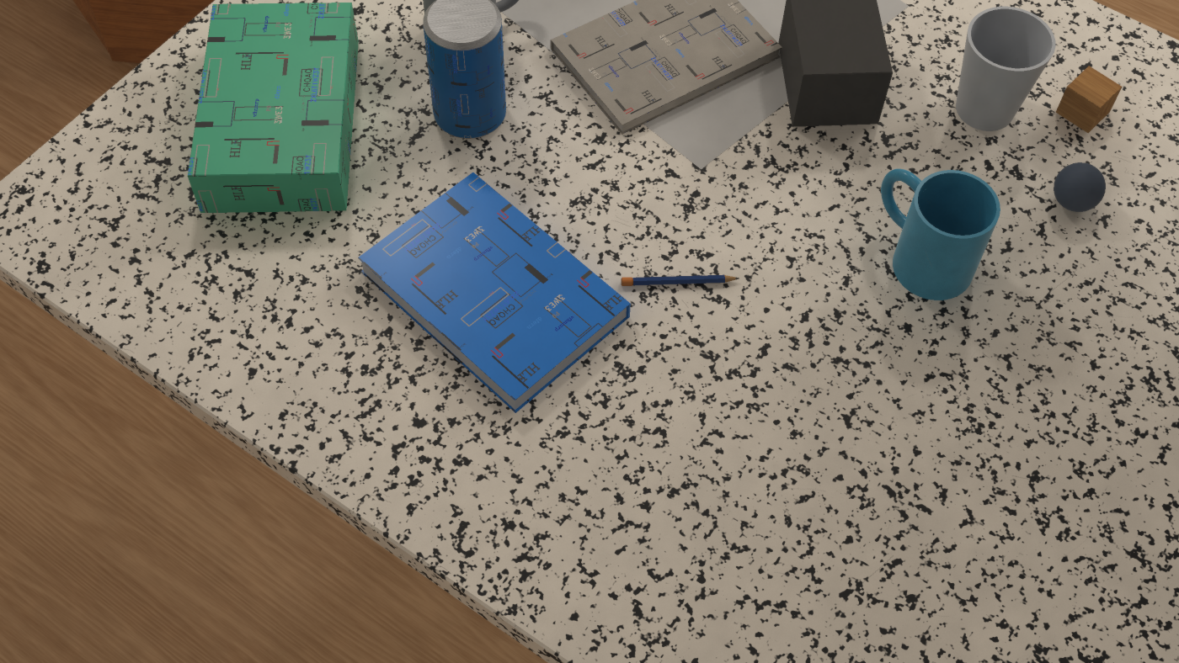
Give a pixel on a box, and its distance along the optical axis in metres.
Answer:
[834, 61], 1.253 metres

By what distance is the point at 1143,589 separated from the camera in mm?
1072

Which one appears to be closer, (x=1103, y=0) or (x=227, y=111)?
(x=227, y=111)

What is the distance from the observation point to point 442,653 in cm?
195.6

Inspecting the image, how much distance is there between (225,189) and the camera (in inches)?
47.81

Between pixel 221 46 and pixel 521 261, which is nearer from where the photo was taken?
pixel 521 261

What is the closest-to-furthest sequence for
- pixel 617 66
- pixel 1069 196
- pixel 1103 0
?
pixel 1069 196 < pixel 617 66 < pixel 1103 0

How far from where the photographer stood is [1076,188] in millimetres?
1226

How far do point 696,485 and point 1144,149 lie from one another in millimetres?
537

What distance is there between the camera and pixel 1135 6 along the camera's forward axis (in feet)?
8.609

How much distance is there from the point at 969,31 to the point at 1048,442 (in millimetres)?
365

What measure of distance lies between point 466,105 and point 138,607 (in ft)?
3.502

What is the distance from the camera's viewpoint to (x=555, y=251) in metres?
1.200

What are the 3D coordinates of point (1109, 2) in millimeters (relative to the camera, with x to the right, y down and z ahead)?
(950, -600, 2628)

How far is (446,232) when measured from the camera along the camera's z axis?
120.9cm

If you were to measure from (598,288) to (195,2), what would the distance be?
1.445 m

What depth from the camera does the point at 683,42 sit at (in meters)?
1.338

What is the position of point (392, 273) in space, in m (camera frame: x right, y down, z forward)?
(-0.162, -0.048, 1.186)

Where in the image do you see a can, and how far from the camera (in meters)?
(466, 66), 1.206 meters
